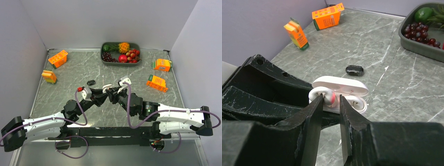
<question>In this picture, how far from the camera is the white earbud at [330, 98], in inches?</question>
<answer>5.8 inches</answer>
